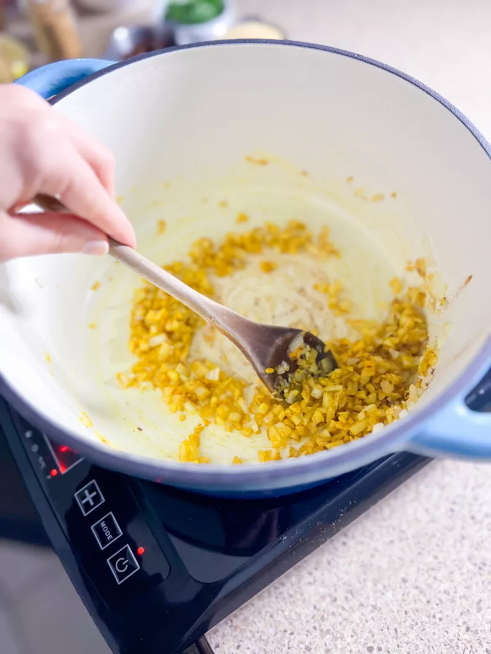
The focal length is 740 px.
Taking depth into account, the wooden spoon handle @ <154, 273> and the cooktop control panel @ <98, 520> are 0.142 metres apart.
